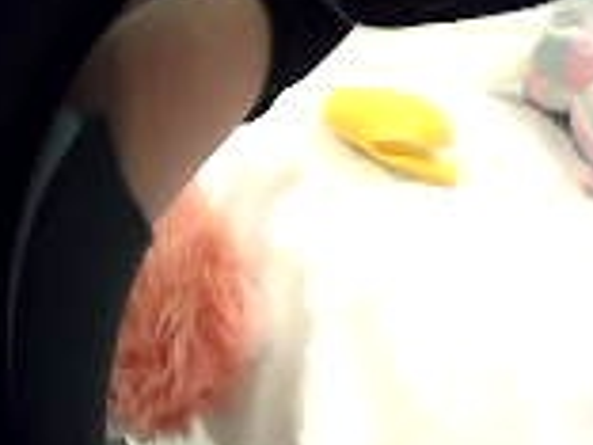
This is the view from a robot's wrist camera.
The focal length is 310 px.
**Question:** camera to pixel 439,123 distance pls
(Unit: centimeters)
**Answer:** 17.6cm

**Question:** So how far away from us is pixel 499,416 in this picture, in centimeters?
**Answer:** 10.4cm

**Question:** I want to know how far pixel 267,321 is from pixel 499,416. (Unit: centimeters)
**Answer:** 13.7cm

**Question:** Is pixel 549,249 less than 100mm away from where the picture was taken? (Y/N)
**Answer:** N

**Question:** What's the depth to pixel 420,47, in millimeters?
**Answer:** 280mm

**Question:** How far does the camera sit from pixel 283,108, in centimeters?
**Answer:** 28.5cm

